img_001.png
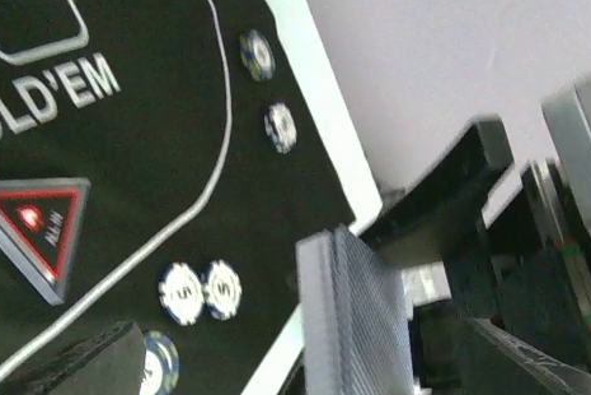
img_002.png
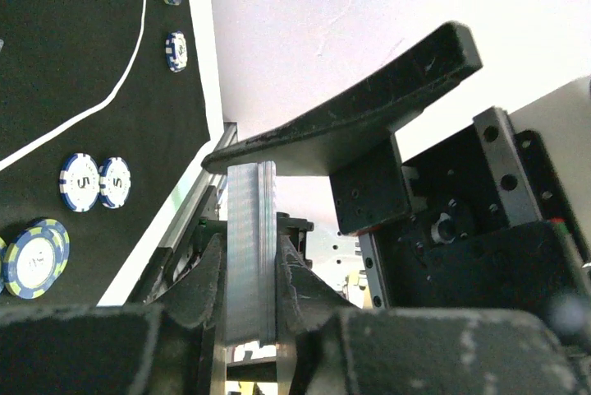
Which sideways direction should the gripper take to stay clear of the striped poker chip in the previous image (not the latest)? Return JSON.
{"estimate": "right"}

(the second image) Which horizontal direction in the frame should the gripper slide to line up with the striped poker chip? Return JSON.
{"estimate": "left"}

